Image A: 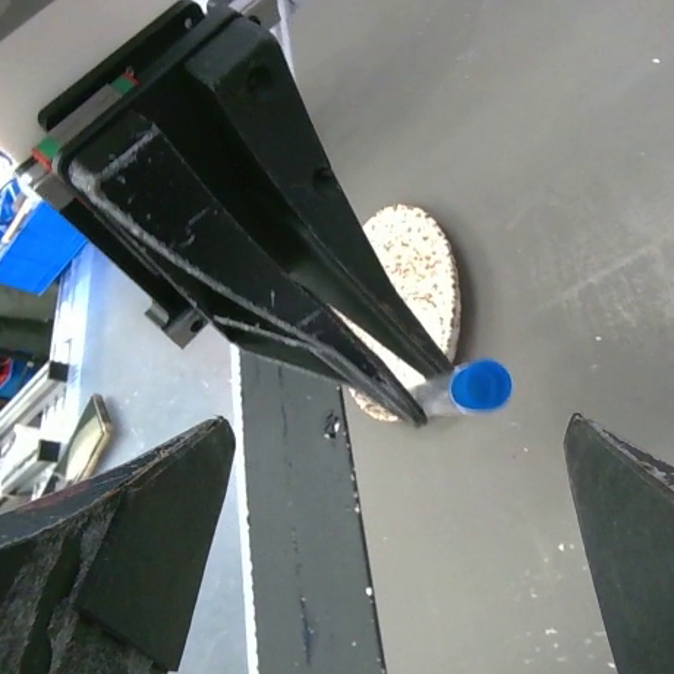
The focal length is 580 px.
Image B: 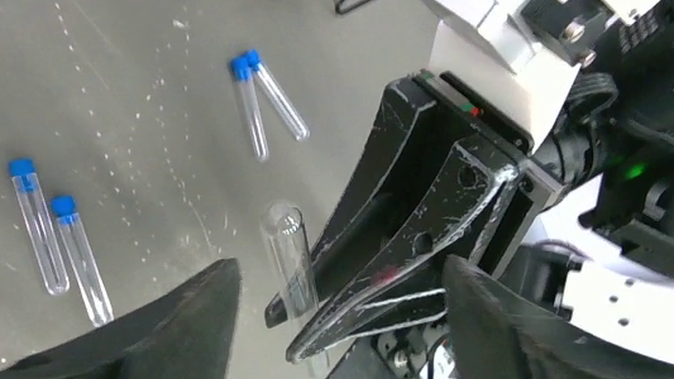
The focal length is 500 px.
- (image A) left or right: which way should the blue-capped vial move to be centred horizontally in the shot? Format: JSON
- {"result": "left"}
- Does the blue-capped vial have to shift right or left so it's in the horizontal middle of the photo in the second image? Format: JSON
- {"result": "right"}
